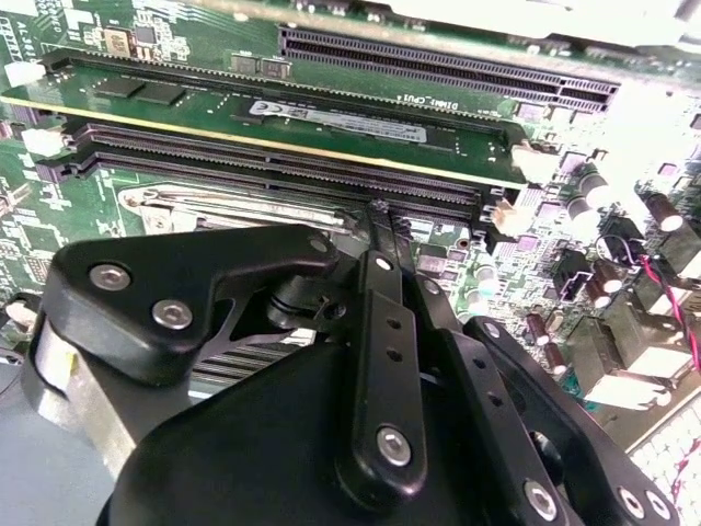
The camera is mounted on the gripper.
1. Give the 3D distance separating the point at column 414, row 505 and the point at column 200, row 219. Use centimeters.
around 13.1 cm
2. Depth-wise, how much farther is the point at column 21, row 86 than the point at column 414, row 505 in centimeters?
around 5.0 cm
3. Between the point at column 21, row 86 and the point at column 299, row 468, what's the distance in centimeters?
around 12.0 cm
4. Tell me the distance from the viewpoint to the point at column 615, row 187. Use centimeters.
around 14.0 cm
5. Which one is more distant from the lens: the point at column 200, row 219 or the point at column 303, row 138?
the point at column 200, row 219
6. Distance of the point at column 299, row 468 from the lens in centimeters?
around 6.1 cm
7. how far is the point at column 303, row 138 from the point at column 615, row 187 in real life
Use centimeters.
around 10.3 cm
